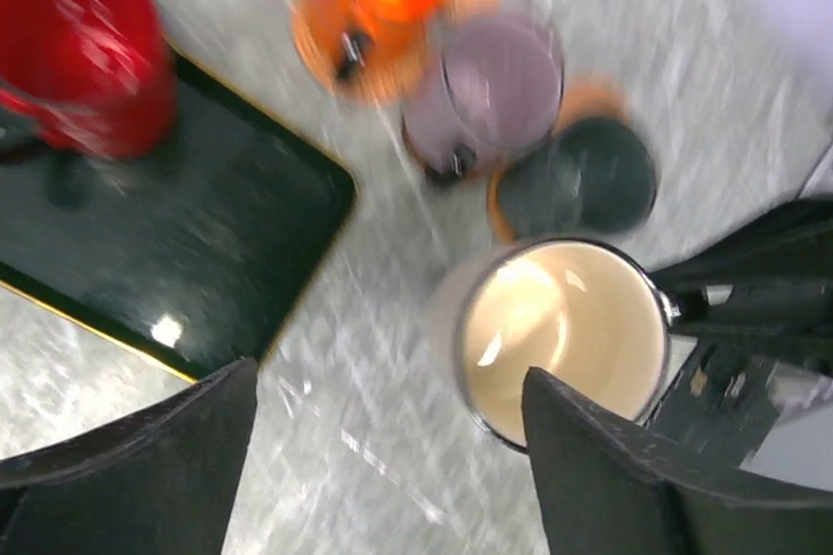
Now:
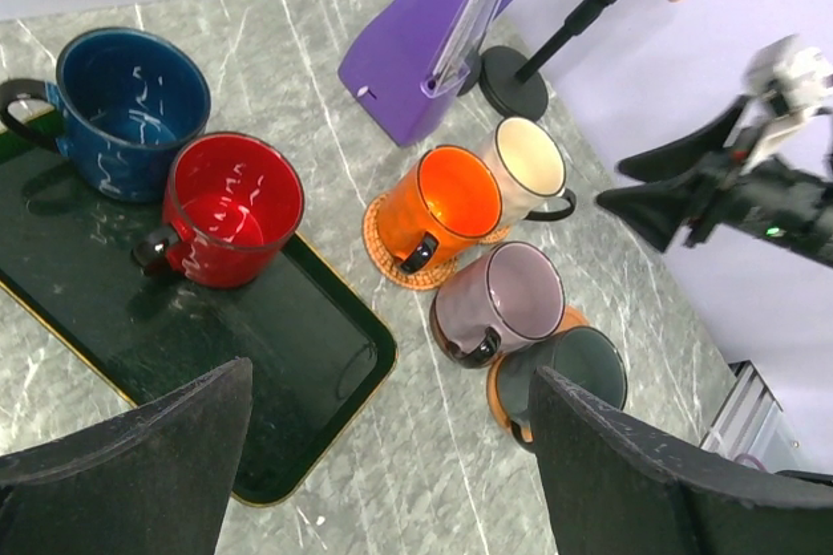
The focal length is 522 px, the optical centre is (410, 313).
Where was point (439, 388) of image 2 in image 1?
[424, 216]
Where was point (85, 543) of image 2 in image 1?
on the gripper
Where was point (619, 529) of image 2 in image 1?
on the gripper
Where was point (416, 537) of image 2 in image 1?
[419, 385]
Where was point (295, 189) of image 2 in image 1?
[151, 3]
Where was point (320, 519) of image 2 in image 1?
[307, 387]
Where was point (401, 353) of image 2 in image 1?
[372, 188]
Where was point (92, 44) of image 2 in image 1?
out of view
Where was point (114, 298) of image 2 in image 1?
[8, 194]
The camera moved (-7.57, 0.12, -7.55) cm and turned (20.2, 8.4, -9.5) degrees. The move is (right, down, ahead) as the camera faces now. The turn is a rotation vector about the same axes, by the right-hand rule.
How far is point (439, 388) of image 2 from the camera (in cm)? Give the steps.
Match in image 1: (424, 216)
Lens distortion: small
With the camera's turn undone = (424, 216) rotated by (-20.2, -8.4, 9.5) degrees = (347, 399)
Shift in x = 347 - 439 = -92 px
Pixels from centre = 347 - 410 = -63 px
Depth = (focal length * move right - pixels from centre * move ahead) / shift = (522 * (-7.57) - (-63) * (-7.55)) / (-92) = (-3951.54 - 475.65) / (-92) = -4427.19 / (-92) = 48.1 cm
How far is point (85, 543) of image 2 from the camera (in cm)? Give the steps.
Match in image 1: it moves with the camera, so can't triangulate
Estimated depth: about 7.5 cm
